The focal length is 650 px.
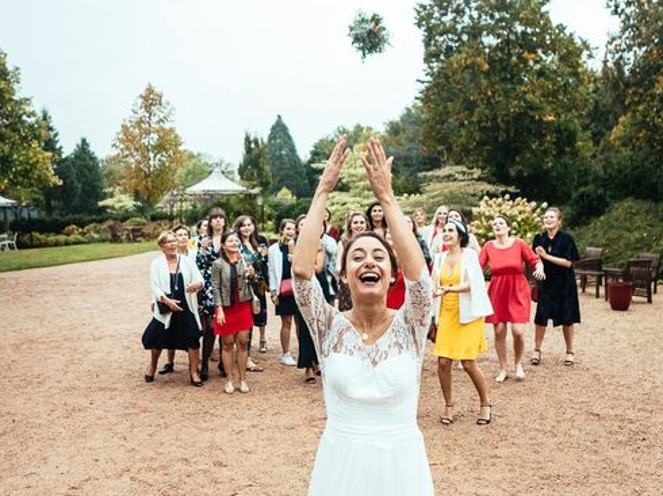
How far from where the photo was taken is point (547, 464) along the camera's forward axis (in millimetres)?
5515

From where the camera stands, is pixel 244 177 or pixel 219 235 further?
pixel 244 177

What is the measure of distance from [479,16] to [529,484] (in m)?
28.4

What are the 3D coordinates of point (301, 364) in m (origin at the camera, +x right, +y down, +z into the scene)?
(-0.39, 1.54, 8.58)

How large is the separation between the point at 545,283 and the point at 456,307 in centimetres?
272

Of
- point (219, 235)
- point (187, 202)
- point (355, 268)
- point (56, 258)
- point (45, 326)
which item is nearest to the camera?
point (355, 268)

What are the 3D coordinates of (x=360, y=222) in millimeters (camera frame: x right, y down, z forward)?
(350, -306, 7663)

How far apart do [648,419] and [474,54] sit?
2462 centimetres

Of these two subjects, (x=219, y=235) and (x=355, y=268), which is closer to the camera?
(x=355, y=268)

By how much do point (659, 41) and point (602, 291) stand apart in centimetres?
850

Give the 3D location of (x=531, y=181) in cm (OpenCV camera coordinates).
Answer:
(953, -316, 3026)

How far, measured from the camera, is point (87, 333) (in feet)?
40.7

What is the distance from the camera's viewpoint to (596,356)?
9505mm

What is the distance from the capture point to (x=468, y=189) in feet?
87.2

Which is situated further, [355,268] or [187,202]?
[187,202]

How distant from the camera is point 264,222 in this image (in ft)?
131

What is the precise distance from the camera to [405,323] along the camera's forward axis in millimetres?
2639

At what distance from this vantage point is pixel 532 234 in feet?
60.4

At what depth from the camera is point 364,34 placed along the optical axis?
26.9 ft

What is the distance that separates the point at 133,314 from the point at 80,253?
1804 cm

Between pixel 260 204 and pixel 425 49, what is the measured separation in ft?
50.3

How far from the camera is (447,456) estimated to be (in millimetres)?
5781

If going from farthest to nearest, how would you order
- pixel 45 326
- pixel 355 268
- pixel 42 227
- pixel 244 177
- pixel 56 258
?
pixel 244 177 > pixel 42 227 > pixel 56 258 > pixel 45 326 > pixel 355 268
